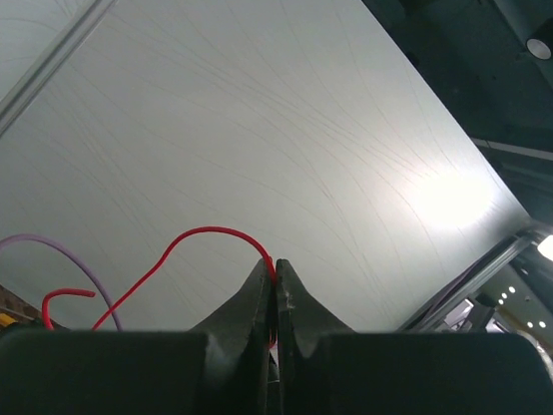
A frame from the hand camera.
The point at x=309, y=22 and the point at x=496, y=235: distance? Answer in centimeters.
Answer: 67.1 cm
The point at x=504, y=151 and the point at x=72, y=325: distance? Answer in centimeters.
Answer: 378.7 cm
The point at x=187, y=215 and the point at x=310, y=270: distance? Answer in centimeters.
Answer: 31.6 cm
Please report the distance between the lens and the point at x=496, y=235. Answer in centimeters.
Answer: 95.7 cm
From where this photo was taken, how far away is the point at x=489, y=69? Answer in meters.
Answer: 3.385 m
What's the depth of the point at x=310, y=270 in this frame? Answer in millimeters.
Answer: 929 mm
